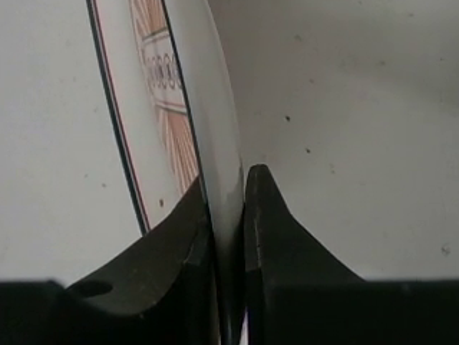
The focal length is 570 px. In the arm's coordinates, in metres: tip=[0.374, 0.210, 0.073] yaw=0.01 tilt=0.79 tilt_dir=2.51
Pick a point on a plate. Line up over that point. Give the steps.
Plate: at (131, 2)
Going straight down, the gripper lands at: (339, 112)
Offset right in the image ≈ -0.072 m
Offset up in the image ≈ 0.030 m
Image right, in the arm's axes = (cos(yaw), sin(yaw)) = (cos(0.01), sin(0.01)) = (1.000, 0.010)
Image up, in the arm's axes = (-sin(yaw), cos(yaw)) = (-0.010, 1.000)
Move = offset right × image right + offset up × image up = -0.072 × (1.000, 0.010) + 0.030 × (-0.010, 1.000) = (-0.072, 0.029) m
New position = tip + move = (0.374, 0.210) + (-0.072, 0.029) = (0.302, 0.239) m
Length of the move = √((-0.072)² + 0.029²) = 0.078 m
Lined up to begin with (within 0.02 m)? 0.078 ≥ 0.02, so no
